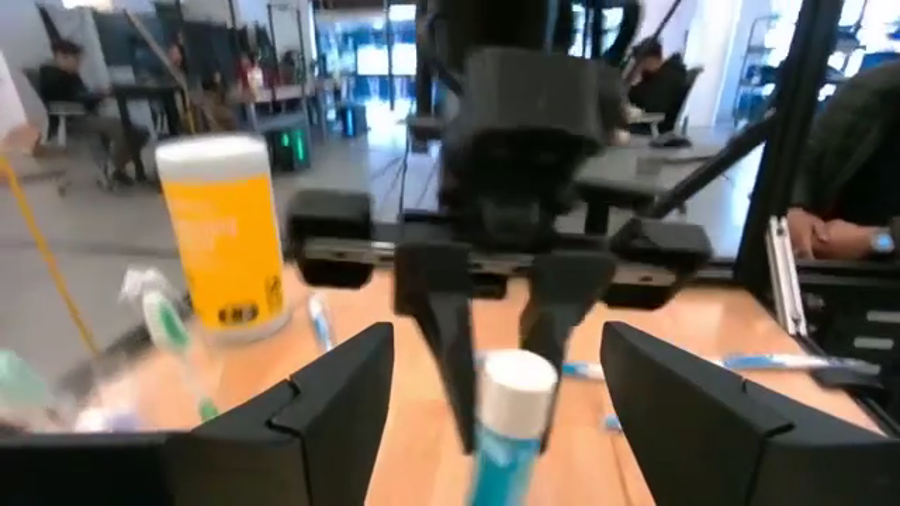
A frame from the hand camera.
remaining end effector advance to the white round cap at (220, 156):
13.8 in
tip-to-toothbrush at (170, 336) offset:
left by 5.8 in, down by 2.2 in, forward by 3.7 in
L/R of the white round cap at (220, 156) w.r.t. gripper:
left
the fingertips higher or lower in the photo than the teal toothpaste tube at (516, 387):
higher
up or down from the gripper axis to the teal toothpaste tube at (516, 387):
down
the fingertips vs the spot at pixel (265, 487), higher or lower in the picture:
higher
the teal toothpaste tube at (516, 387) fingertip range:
1.3 in
